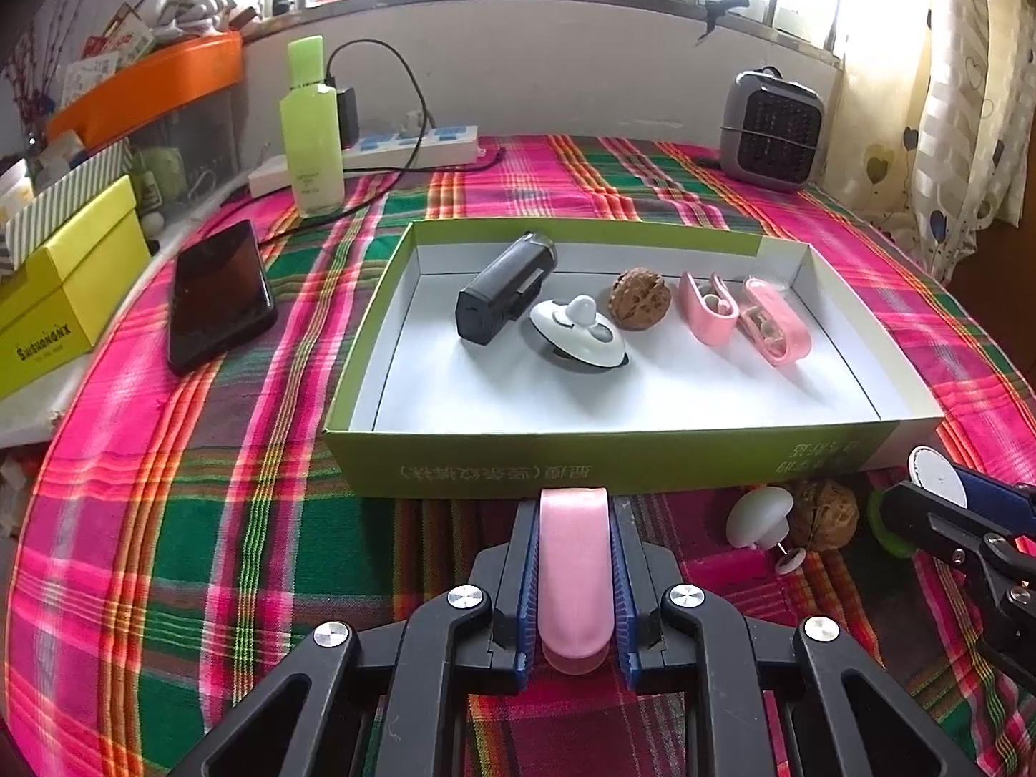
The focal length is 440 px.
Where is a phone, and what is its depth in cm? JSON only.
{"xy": [219, 292], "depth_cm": 20.3}
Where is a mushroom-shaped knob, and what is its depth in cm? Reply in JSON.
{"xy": [759, 525], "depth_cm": 12.4}
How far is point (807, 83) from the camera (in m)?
0.526
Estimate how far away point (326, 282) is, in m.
0.230
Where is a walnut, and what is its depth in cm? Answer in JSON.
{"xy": [639, 297], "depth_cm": 19.7}
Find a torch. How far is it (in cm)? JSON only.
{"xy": [505, 296], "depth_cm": 18.6}
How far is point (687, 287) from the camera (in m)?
0.221
